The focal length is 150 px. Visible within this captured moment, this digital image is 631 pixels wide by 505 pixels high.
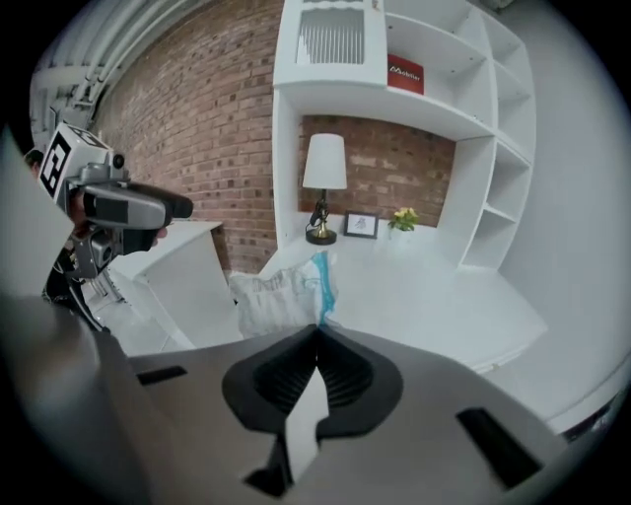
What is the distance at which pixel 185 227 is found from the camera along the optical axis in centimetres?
80.6

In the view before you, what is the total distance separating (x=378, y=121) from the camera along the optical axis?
51.6 cm

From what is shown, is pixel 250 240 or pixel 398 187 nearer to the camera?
pixel 398 187

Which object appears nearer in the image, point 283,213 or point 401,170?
point 283,213

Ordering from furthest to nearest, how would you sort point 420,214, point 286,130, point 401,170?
point 420,214 → point 401,170 → point 286,130

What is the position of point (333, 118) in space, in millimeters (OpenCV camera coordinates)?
(70, -606, 538)

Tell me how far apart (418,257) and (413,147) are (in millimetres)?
519

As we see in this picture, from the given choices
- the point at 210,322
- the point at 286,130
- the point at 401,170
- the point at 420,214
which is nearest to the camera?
the point at 286,130

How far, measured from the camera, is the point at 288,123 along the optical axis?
0.41 meters

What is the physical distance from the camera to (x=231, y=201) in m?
0.80

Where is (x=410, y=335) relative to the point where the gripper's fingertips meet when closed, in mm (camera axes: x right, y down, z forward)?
(201, 121, 153)

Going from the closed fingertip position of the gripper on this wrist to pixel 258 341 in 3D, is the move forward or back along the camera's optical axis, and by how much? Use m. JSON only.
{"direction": "back", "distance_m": 0.030}

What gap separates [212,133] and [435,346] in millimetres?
1280

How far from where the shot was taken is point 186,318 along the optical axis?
65.5 centimetres

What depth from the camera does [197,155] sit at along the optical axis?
2.217ft

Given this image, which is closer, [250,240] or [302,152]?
[302,152]

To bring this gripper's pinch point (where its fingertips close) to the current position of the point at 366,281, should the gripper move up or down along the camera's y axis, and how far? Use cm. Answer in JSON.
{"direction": "down", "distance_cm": 2.9}

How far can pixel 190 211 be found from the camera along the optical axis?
143 millimetres

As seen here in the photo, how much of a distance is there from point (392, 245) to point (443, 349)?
47.3 centimetres

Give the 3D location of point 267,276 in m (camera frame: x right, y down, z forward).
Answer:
(-0.142, 0.067, 0.403)

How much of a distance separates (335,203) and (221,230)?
779mm

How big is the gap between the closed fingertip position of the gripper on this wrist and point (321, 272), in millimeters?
40

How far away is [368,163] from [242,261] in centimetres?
100.7

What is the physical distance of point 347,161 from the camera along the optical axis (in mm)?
629

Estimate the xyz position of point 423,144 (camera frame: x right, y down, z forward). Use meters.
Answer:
(0.499, -0.514, 0.526)

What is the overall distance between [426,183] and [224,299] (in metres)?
1.49

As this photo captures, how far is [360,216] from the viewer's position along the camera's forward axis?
2.172ft
